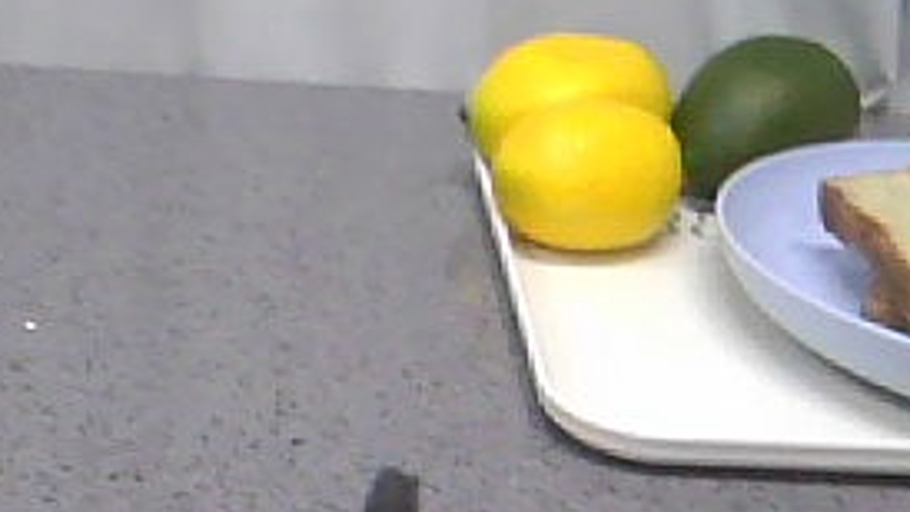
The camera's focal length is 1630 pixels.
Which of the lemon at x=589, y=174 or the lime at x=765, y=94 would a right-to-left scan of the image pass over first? The lime
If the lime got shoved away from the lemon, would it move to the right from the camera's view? Yes
